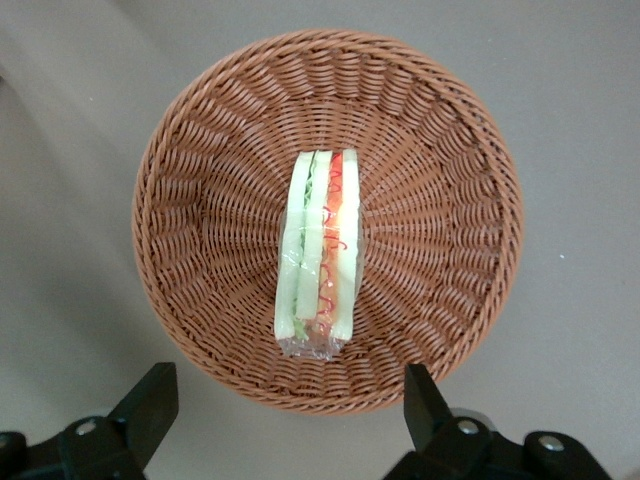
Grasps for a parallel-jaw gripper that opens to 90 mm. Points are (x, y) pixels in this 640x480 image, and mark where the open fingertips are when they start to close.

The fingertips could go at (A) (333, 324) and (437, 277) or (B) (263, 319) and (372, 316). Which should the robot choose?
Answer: B

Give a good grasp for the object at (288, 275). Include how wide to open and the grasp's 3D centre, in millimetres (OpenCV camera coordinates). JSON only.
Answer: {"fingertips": [[260, 291], [375, 269]], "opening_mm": 77, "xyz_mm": [-4, 23, 252]}

